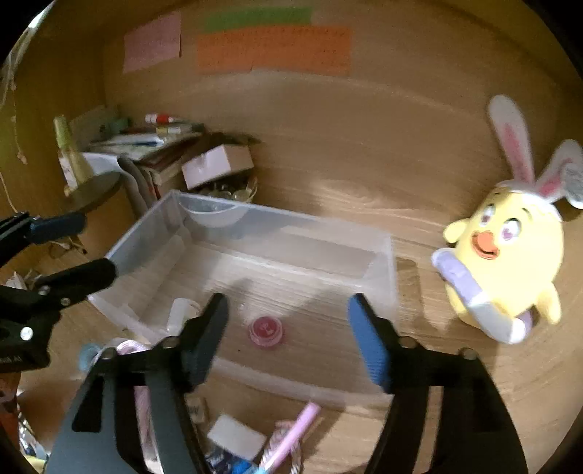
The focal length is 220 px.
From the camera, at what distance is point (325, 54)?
188 mm

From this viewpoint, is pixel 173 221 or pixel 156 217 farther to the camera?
pixel 173 221

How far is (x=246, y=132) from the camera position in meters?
0.28

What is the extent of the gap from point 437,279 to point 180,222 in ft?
1.18

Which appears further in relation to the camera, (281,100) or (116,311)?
(281,100)

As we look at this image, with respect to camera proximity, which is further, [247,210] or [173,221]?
[173,221]

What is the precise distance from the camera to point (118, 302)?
175mm

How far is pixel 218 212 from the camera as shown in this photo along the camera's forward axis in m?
0.25

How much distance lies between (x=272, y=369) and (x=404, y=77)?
0.33m

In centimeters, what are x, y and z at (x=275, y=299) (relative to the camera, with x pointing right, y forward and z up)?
(-1.3, 23.7, -6.2)

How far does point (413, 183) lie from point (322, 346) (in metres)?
0.23

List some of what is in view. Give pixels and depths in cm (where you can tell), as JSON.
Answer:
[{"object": "small pink jar", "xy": [266, 330], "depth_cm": 19.4}, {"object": "white eraser-like block", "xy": [237, 436]}, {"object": "small white tube", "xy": [180, 310], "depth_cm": 18.3}, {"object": "wood desk", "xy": [328, 175], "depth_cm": 29.3}, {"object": "clear bin", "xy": [386, 263]}, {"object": "pink pen", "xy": [292, 434], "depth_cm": 11.4}]

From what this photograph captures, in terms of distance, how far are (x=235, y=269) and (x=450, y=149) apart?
1.015 ft

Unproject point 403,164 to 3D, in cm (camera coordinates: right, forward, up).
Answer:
(14.8, 24.7, 9.9)

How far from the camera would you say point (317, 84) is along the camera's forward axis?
0.22 metres

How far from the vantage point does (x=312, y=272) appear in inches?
10.42

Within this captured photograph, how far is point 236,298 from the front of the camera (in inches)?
9.24

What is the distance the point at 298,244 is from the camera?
0.808ft
